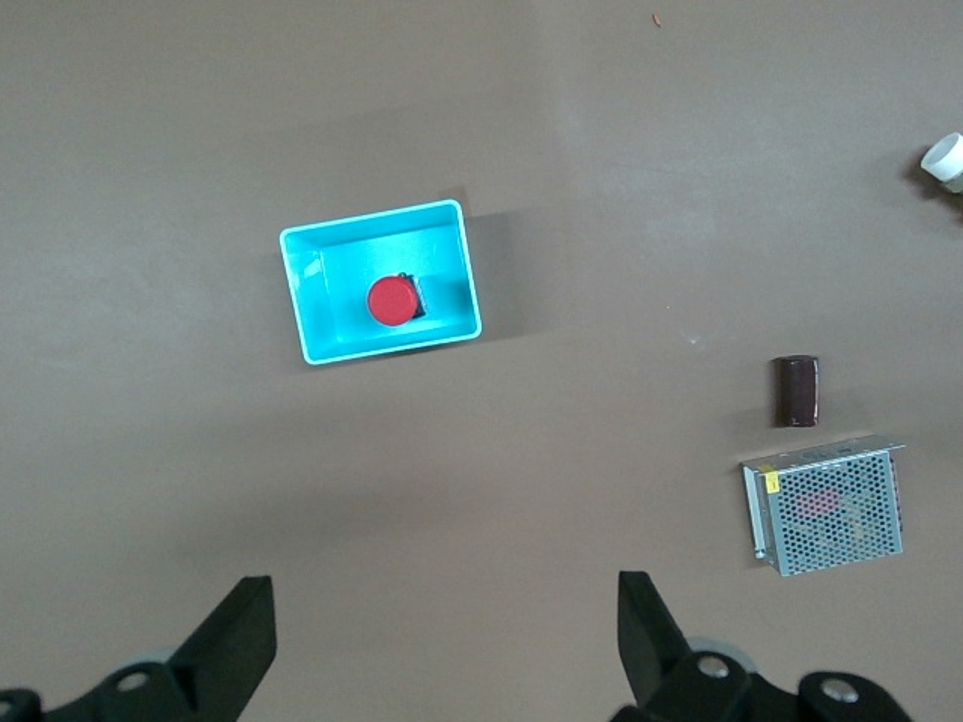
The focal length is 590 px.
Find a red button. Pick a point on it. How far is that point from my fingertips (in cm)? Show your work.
Where the fingertips would meet: at (449, 587), depth: about 16.4 cm
Red button: at (393, 297), depth: about 45.0 cm
Ahead = object depth - fingertip depth = 45.0 - 16.4 = 28.6 cm
Right of the fingertips: about -6.1 cm
Down from the fingertips: about -11.7 cm
Distance = sqrt(ahead^2 + right^2 + down^2) = sqrt(28.6^2 + (-6.1)^2 + (-11.7)^2) = 31.5 cm
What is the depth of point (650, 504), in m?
0.552
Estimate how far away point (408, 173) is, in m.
0.513
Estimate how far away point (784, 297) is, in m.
0.523
